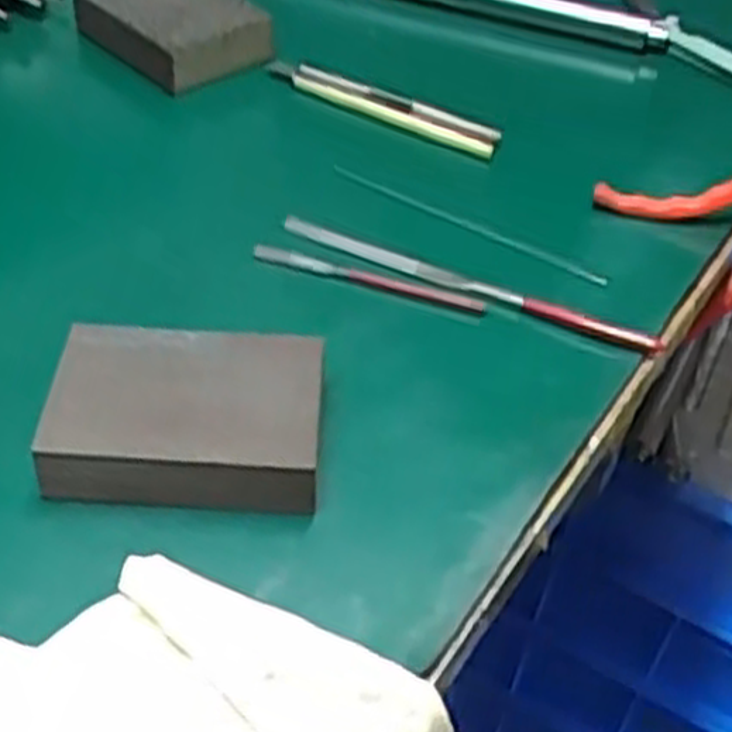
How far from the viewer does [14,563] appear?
1.184ft

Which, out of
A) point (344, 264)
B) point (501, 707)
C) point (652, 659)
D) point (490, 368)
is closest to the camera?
point (490, 368)

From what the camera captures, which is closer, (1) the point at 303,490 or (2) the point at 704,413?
(1) the point at 303,490

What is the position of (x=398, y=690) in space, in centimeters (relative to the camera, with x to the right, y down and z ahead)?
(1.0, 9.9, 33.2)

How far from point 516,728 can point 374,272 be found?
0.622m

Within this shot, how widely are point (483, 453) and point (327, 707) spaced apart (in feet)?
0.420

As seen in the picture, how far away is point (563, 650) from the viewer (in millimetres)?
893

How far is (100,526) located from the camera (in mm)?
377

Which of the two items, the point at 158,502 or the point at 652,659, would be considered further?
the point at 652,659

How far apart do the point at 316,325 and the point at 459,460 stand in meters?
0.094

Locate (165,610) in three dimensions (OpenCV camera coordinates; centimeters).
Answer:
(-6.3, 7.7, 34.2)

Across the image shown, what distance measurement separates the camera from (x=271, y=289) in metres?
0.492

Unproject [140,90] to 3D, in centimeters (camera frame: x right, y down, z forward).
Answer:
(-12.6, -15.3, 61.7)

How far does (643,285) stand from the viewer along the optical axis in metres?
0.518

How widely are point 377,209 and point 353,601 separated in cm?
25.4

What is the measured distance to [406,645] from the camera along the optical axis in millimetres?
349

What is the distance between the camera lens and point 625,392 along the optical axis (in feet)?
1.451

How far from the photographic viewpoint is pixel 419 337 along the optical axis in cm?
46.7

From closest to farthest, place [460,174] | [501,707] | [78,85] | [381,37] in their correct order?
1. [460,174]
2. [78,85]
3. [381,37]
4. [501,707]

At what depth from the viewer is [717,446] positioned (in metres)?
0.841

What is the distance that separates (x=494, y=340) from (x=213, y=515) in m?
0.153

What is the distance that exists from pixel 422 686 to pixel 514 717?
2.263 ft

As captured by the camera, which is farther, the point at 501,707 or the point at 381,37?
the point at 501,707
